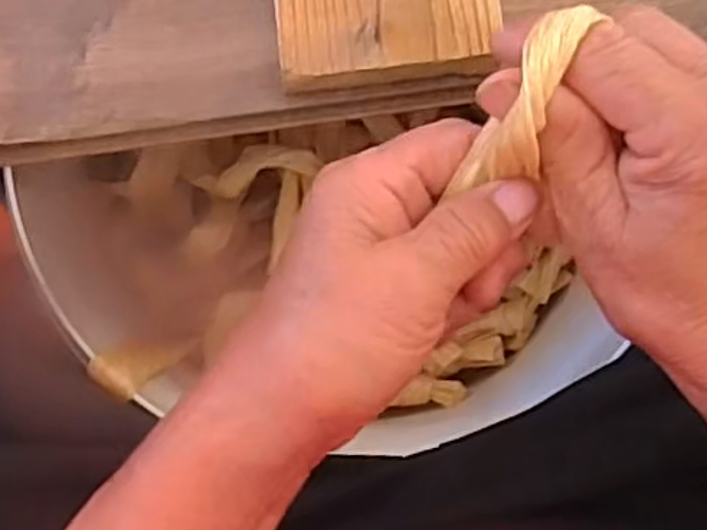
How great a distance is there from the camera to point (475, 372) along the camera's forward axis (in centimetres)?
51.1

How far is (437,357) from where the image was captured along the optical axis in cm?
49.2

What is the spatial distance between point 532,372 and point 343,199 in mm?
254

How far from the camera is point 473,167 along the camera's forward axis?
0.28m

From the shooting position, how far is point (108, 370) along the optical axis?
1.216 ft

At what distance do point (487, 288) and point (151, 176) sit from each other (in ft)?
0.79

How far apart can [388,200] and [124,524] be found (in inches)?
4.83

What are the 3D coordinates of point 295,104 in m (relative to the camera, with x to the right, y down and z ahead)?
(-0.024, -0.066, 0.366)

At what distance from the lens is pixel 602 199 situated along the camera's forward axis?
0.861 feet

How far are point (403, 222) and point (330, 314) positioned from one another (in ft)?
0.14

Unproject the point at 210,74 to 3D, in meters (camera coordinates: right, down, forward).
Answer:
(-0.059, -0.079, 0.365)

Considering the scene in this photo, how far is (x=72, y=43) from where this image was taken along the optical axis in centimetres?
36.3

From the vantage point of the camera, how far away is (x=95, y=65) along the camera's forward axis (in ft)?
1.19

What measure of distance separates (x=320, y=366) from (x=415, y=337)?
29 millimetres

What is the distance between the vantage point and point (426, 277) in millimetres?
257

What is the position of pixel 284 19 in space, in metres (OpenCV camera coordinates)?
(-0.027, -0.097, 0.349)

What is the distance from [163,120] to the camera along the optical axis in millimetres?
362
